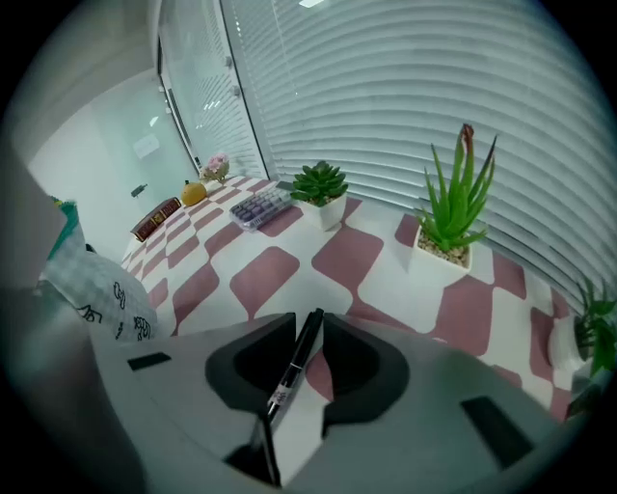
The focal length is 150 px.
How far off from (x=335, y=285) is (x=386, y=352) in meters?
0.090

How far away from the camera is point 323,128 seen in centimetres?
24.0

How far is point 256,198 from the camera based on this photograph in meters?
0.262

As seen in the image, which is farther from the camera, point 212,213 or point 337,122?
point 212,213

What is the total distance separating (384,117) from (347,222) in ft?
0.567

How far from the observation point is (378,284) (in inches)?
5.27

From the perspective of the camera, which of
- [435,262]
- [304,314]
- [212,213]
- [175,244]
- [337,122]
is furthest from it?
[212,213]

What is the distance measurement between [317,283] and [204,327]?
13.7 cm

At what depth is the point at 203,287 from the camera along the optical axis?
0.556ft

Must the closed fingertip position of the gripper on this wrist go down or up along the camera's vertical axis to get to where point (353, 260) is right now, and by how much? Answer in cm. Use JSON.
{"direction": "up", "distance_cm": 3.4}

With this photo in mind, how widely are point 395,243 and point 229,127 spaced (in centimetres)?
61.8

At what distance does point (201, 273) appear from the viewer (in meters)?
0.188

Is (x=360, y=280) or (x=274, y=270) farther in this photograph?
(x=274, y=270)

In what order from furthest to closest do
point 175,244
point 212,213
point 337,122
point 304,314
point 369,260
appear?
point 212,213 > point 175,244 > point 337,122 > point 369,260 > point 304,314

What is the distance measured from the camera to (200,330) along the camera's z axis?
12.6 centimetres

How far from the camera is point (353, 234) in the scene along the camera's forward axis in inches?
7.40

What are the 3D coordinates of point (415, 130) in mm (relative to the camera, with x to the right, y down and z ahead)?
(147, -159, 146)

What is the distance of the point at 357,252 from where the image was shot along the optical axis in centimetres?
16.7

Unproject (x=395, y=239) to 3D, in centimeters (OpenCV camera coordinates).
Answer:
(10.8, -0.6, 16.8)

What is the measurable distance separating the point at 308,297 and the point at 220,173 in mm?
612

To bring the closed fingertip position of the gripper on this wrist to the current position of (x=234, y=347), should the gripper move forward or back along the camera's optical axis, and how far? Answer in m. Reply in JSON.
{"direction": "back", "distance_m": 0.052}

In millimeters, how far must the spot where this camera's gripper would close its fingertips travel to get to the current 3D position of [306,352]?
35

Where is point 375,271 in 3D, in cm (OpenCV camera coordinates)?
(6.9, 2.9, 14.4)

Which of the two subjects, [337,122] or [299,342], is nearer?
[299,342]

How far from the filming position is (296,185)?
17.9cm

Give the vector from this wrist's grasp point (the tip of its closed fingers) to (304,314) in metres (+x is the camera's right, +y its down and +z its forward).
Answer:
(0.002, 0.012, 0.021)

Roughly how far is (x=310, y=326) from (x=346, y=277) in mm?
60
